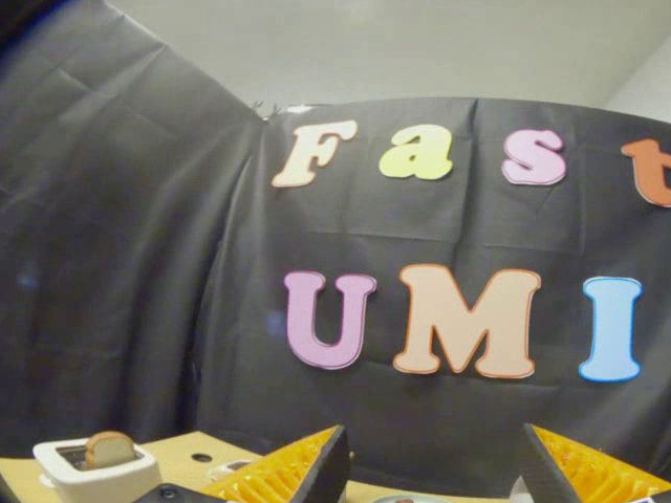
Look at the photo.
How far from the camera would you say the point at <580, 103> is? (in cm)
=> 146.0 centimetres
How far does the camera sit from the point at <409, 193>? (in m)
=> 0.949 metres
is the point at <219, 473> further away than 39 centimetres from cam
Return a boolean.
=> True
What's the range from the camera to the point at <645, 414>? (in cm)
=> 45.5 centimetres
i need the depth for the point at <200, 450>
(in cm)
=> 71.5 centimetres
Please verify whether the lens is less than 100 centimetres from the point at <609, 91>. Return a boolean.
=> False
